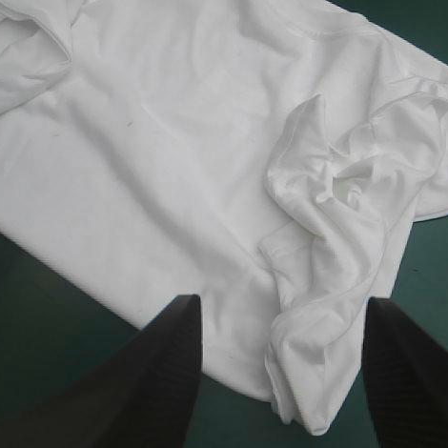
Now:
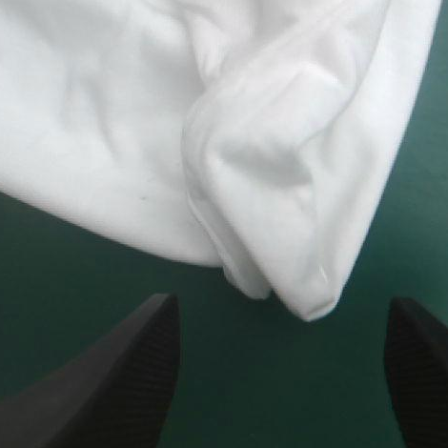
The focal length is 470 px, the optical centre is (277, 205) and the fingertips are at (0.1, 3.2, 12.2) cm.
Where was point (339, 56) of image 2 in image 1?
[345, 311]
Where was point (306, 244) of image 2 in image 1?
[317, 394]
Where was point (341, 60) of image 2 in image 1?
[346, 313]
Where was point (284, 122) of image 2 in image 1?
[319, 335]
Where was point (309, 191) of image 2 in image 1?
[322, 368]
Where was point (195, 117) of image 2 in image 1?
[278, 323]
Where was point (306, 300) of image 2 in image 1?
[313, 423]
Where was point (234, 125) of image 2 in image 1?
[297, 331]
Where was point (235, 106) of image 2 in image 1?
[299, 323]
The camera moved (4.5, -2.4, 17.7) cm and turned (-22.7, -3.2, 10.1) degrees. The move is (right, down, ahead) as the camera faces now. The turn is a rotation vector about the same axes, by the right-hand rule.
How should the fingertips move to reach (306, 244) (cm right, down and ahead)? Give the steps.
Same point in image 1: (317, 394)
Lens distortion: small
With the camera's turn undone = (317, 394) rotated by (22.7, 3.2, -10.1) degrees = (355, 189)
Disparity in y = 189 - 244 = -55 px
Pixels from centre = 189 - 205 = -16 px
Depth = (focal length * move down - pixels from centre * move ahead) / disparity = (470 * (-2.4) - (-16) * 17.7) / (-55) = (-1128 - (-283.2)) / (-55) = -844.8 / (-55) = 15.4 cm
Right of the camera = (x - centre x) * depth / focal length = (306 - 277) * 15.4 / 470 = 1.0 cm
Down from the camera = (y - centre y) * depth / focal length = (244 - 205) * 15.4 / 470 = 1.3 cm
Offset = (right, down, depth) - fingertips = (1.0, 1.3, 15.4) - (0.1, 3.2, 12.2) = (0.9, -1.9, 3.2) cm
Between the fingers? no
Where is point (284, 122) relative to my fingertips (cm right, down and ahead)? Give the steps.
Same point in image 1: (319, 335)
Lens distortion: small
With the camera's turn undone = (319, 335) rotated by (22.7, 3.2, -10.1) degrees = (350, 135)
Disparity in x = 350 - 284 = 66 px
Pixels from centre = 350 - 277 = 73 px
Depth = (focal length * move right - pixels from centre * move ahead) / disparity = (470 * 4.5 - 73 * 17.7) / 66 = (2115 - 1292.1) / 66 = 822.9 / 66 = 12.5 cm
Right of the camera = (x - centre x) * depth / focal length = (284 - 277) * 12.5 / 470 = 0.2 cm
Down from the camera = (y - centre y) * depth / focal length = (122 - 205) * 12.5 / 470 = -2.2 cm
Offset = (right, down, depth) - fingertips = (0.2, -2.2, 12.5) - (0.1, 3.2, 12.2) = (0.1, -5.4, 0.3) cm
Between the fingers? no
